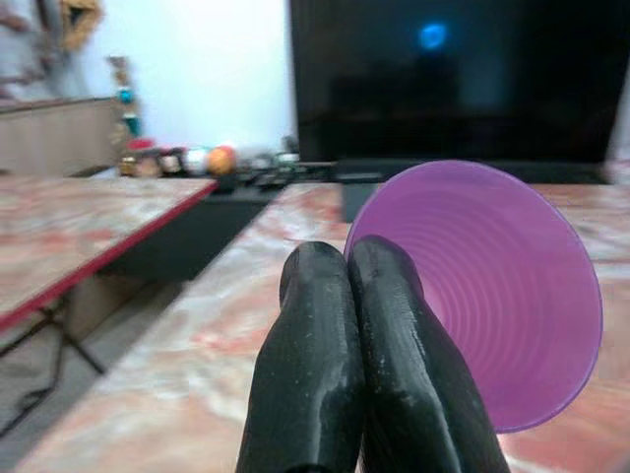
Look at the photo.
In the actual world, the spot at pixel 473,274 is how far from the spot at pixel 30,216? Answer in cm. Roughly is fine.

104

In the actual world, the spot at pixel 504,174 is how far from the spot at pixel 264,361? Answer in cm. Roughly is fine.

10

In the actual world, the spot at pixel 31,211 is how far from the spot at pixel 454,235? Answer in cm. Roughly is fine.

107

what is distance of the spot at pixel 475,186 to the camera
Answer in cm. Roughly is fine.

13

closer to camera: the spot at pixel 504,174 or the spot at pixel 264,361?

spot at pixel 264,361

Between the spot at pixel 473,274 and the spot at pixel 31,211, which is at greater depth?

spot at pixel 31,211

